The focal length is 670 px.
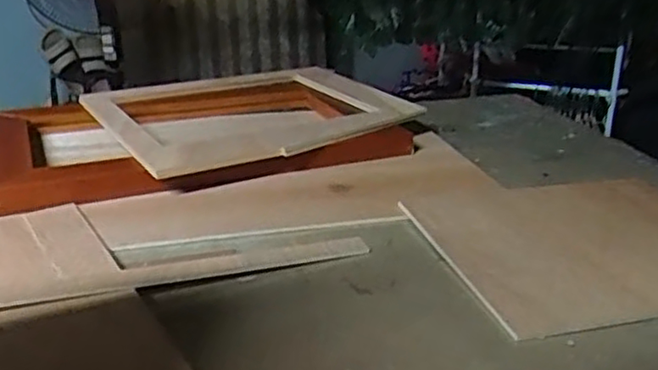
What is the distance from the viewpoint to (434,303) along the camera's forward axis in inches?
22.26

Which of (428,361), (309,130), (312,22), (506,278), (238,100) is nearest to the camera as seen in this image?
(428,361)

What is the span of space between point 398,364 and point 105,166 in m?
0.46

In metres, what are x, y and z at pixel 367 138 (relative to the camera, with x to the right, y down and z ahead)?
(0.050, -0.060, 0.871)

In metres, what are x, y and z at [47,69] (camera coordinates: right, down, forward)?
(-1.013, -0.416, 2.397)

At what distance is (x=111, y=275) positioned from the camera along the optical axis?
1.870ft

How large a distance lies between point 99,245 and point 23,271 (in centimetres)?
7.5

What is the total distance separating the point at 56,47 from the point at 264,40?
722mm

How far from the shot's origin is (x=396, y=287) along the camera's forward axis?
594 millimetres

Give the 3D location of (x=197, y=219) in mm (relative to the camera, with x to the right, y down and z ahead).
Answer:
(-140, 36, 707)

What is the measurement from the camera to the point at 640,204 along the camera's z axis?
0.74m

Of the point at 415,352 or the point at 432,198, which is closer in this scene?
the point at 415,352

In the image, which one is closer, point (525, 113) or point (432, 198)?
point (432, 198)

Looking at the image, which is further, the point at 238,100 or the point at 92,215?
the point at 238,100

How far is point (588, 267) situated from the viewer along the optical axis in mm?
611

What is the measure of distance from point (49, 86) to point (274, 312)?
2.17m

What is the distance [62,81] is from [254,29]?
28.18 inches

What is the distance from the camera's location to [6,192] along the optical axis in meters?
0.69

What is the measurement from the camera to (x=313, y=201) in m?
0.74

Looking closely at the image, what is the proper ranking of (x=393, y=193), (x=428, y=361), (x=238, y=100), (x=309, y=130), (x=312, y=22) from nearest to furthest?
(x=428, y=361) → (x=393, y=193) → (x=309, y=130) → (x=238, y=100) → (x=312, y=22)

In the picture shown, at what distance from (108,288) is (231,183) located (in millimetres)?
251

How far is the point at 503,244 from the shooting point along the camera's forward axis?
25.37 inches

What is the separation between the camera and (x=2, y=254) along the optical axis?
2.010ft
